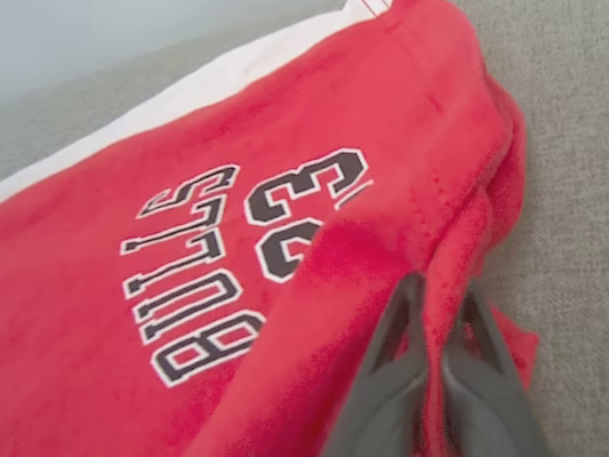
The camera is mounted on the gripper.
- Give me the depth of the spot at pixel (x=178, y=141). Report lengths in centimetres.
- 17.0 centimetres
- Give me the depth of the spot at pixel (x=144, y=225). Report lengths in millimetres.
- 150 millimetres
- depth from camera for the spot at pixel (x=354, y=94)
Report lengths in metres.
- 0.149 metres
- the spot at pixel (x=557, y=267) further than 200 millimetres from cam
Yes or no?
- no
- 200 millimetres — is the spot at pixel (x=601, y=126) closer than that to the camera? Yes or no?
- yes
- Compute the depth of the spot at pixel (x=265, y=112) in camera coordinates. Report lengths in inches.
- 6.5 inches
